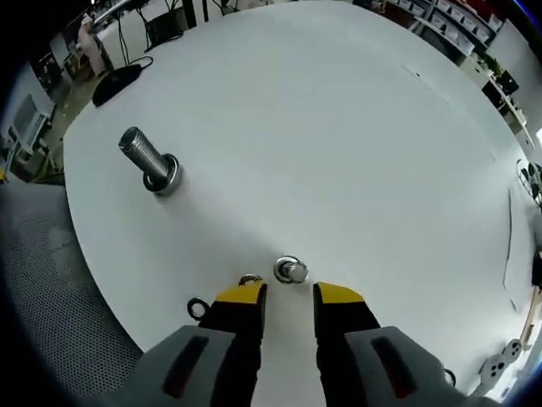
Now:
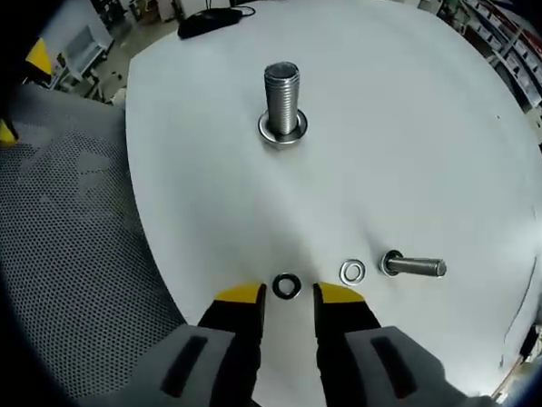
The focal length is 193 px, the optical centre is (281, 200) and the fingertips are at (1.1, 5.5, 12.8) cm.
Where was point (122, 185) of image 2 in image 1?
[74, 253]
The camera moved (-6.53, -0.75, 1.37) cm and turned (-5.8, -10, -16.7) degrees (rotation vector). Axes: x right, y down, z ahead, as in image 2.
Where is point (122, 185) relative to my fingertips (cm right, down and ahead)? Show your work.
Same point in image 1: (74, 253)
Lens distortion: too large to triangulate
Depth ≈ 15.0 cm
Right of the camera ≈ -16.8 cm
Down from the camera ≈ -1.6 cm
Offset = (right, down, depth) - fingertips = (-16.8, -1.6, 15.0) - (1.1, 5.5, 12.8) = (-17.9, -7.1, 2.2) cm
Between the fingers? no
